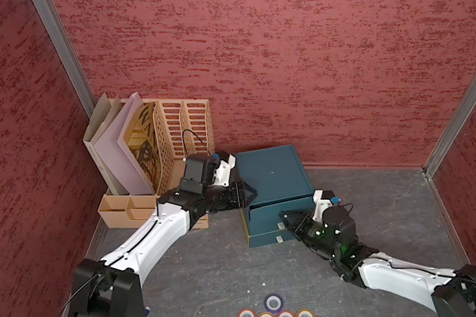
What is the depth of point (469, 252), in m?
1.058
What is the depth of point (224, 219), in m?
1.085
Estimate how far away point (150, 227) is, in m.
0.557
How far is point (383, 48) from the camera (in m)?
0.914
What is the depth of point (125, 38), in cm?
89.6
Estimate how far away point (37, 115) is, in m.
0.817
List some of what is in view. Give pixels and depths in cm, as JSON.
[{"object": "beige cardboard folder", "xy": [105, 110], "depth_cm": 97.8}, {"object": "lilac folder", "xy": [123, 176], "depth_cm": 97.7}, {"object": "yellow illustrated book", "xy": [141, 138], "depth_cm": 100.6}]
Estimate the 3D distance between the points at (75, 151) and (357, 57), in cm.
87.9
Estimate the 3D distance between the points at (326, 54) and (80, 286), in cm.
83.5
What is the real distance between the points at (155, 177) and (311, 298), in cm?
62.7
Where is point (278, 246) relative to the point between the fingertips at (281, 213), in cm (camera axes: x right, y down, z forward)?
0.0, 11.0, 14.0
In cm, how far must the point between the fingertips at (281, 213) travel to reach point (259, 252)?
19.0
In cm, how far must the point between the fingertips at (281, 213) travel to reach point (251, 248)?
19.3
